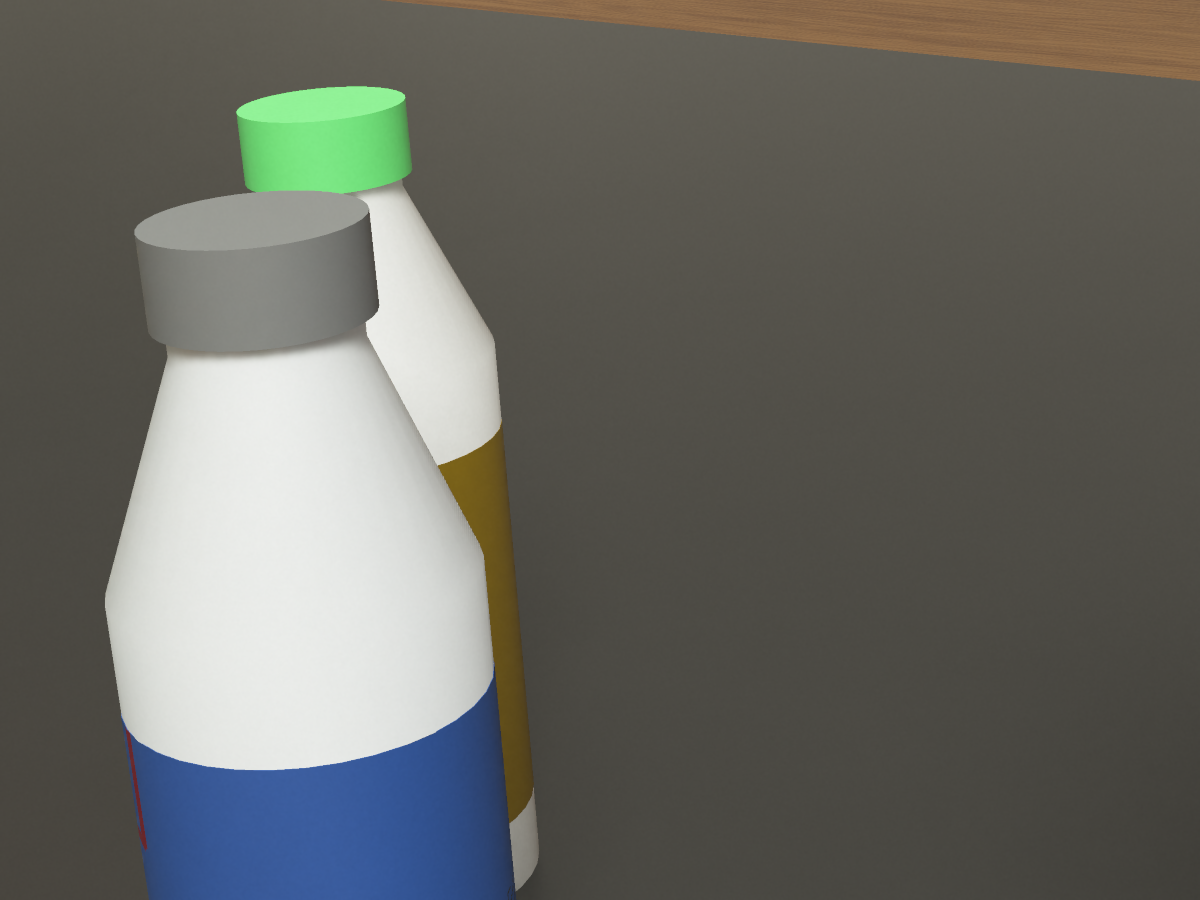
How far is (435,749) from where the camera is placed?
310mm

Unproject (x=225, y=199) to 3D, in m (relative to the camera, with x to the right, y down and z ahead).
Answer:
(-0.050, -0.033, 0.316)

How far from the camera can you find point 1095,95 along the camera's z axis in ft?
3.605

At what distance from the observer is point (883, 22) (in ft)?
15.286

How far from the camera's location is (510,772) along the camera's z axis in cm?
45.3

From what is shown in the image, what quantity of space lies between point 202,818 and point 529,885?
162 mm

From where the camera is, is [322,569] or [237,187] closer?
[322,569]

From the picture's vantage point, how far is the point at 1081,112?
42.03 inches

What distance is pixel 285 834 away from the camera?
1.004ft

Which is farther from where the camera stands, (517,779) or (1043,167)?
(1043,167)

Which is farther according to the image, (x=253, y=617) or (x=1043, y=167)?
(x=1043, y=167)

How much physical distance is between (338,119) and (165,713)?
0.450 feet

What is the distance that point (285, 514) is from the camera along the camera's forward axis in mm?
298

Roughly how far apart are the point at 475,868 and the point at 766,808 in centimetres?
17.1

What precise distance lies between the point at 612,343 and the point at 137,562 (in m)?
0.490

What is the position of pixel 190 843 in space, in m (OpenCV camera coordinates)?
(-0.054, 0.052, 0.311)

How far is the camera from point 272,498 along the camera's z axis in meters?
0.298
